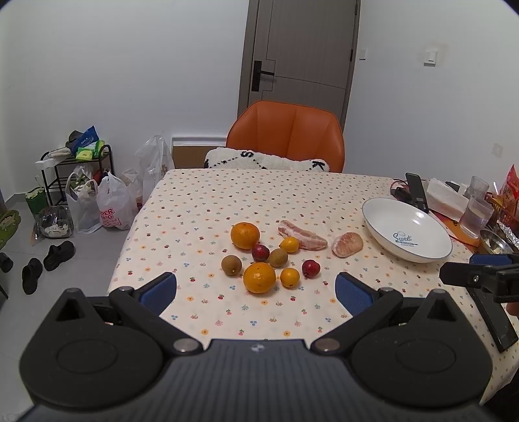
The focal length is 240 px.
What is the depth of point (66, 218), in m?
1.333
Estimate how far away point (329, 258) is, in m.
0.359
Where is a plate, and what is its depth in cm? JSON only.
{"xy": [404, 230], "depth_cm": 44.0}
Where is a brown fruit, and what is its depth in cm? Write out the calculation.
Pixel: (231, 264)
Edge pixels: (227, 256), (236, 274)
Span in pixels = √((236 − 227)² + (274 − 256)²) = 20 px
Physical span ≈ 2.7 cm
Distance from the camera = focal length × physical span / span in pixels = 240 × 2.7 / 20 = 32.4 cm
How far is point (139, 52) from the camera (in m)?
1.266
